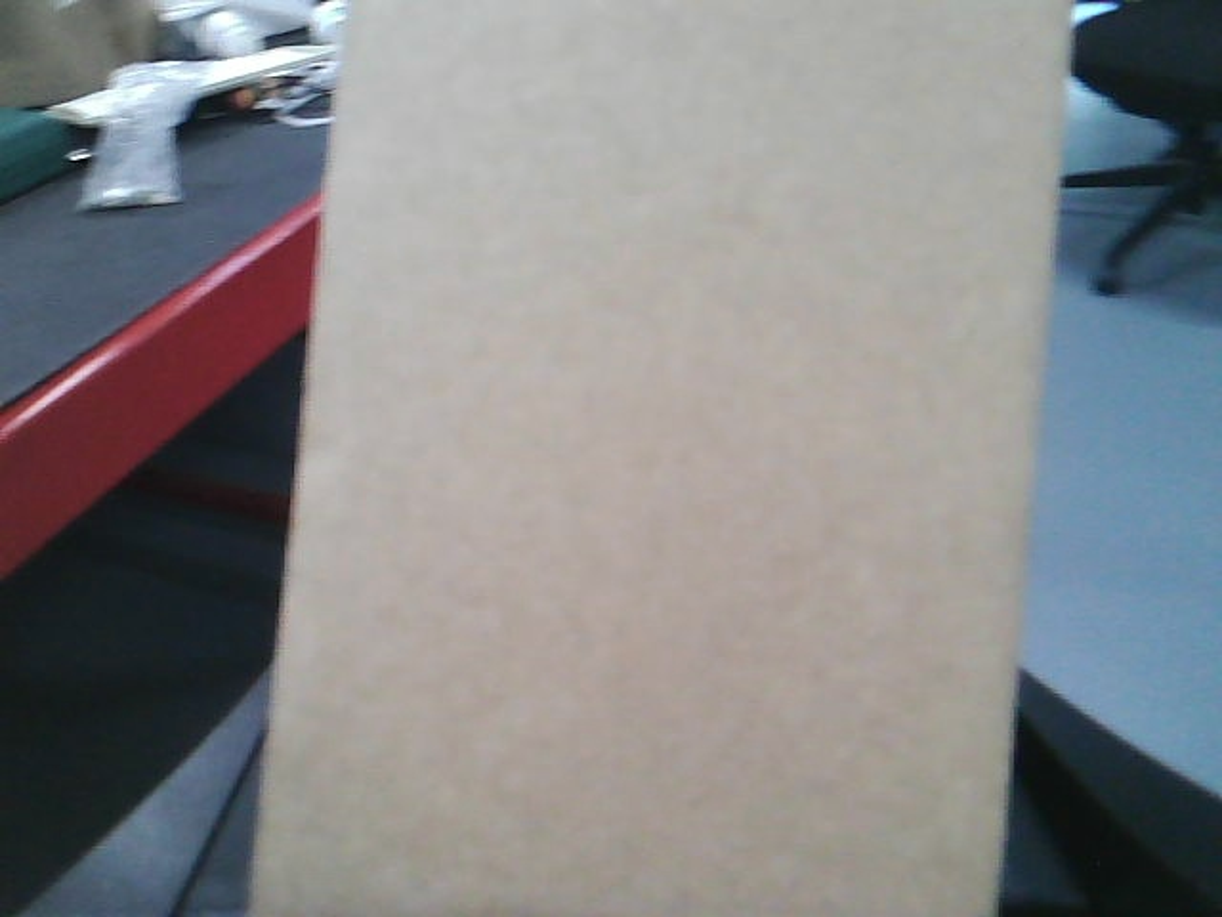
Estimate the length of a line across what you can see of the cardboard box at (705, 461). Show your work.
Actual span ≈ 5.5 cm
Edges: (299, 427), (1030, 489)
Span in the image = sqrt((1030 - 299)^2 + (489 - 427)^2) = 734 px
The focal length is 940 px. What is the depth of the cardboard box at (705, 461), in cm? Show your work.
Distance from the camera = focal length * actual span / span in the image = 940 * 5.5 / 734 = 7.0 cm
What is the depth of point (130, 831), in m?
0.075
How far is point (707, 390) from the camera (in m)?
0.071
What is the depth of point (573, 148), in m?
0.073
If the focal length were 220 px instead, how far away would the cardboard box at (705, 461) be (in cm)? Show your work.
Distance from the camera = focal length * actual span / span in the image = 220 * 5.5 / 734 = 1.6 cm
